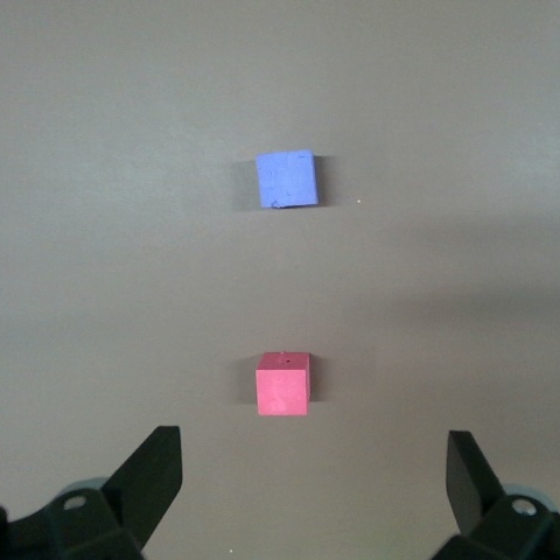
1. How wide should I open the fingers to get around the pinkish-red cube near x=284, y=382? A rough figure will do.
From the image, the width of the pinkish-red cube near x=284, y=382 is estimated at 6 cm.
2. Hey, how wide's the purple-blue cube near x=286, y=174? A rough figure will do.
In reality, the purple-blue cube near x=286, y=174 is 6 cm wide.
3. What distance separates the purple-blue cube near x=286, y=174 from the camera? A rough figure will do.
From where the picture was taken, the purple-blue cube near x=286, y=174 is about 50 cm away.
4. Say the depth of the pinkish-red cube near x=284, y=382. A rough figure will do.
Relative to the camera, the pinkish-red cube near x=284, y=382 sits at a depth of 54 cm.
